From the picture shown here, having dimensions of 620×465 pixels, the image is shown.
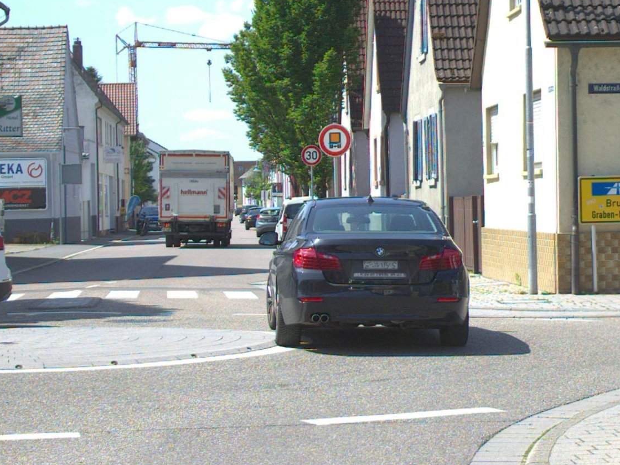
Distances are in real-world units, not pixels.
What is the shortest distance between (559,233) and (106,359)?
1374 cm

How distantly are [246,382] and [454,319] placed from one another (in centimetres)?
275

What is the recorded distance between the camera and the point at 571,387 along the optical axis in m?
14.9

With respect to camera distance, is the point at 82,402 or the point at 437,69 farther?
the point at 437,69

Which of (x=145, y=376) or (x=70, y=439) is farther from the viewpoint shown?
(x=145, y=376)

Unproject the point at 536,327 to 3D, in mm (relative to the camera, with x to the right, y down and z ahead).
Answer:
(2552, 1070, 21359)

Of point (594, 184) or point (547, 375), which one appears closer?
point (547, 375)

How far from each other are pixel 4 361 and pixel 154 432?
4.68 meters

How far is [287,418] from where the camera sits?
42.8 feet

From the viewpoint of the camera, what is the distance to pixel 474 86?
41.8 m

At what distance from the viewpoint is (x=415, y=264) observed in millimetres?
17364

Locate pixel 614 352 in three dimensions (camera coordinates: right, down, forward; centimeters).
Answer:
(288, 113, 1789)

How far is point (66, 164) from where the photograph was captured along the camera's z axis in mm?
79210

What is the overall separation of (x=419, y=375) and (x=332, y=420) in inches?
121

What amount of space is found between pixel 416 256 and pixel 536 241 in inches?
578

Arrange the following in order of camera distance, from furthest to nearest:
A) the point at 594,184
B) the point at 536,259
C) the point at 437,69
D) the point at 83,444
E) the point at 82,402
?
1. the point at 437,69
2. the point at 536,259
3. the point at 594,184
4. the point at 82,402
5. the point at 83,444

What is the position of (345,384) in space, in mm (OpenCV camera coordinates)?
(287, 1206, 15146)

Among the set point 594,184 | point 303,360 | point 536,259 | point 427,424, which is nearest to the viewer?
point 427,424

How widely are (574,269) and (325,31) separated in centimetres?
2727

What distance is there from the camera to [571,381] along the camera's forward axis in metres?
15.3

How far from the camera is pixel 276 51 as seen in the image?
56.3m

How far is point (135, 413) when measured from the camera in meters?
13.4

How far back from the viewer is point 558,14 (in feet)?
92.8
